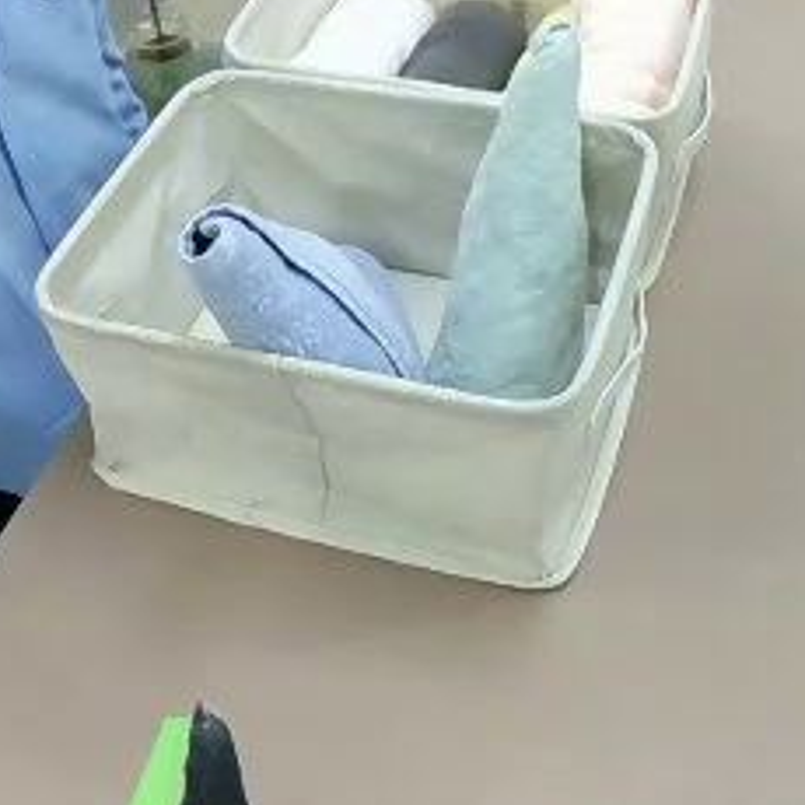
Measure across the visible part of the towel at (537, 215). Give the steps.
True size ~ 6.2 cm
Endpoints: (471, 199), (586, 227)
Size in the image = sqrt((586 - 471)**2 + (227 - 199)**2) = 118 px
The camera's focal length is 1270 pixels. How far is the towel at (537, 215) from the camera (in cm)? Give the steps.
Depth = focal length * true size / size in the image = 1270 * 6.2 / 118 = 66.7 cm
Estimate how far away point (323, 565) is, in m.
0.660
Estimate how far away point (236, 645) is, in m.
0.627
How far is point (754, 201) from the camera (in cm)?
84.5
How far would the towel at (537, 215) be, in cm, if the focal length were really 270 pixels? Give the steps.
Depth = focal length * true size / size in the image = 270 * 6.2 / 118 = 14.2 cm
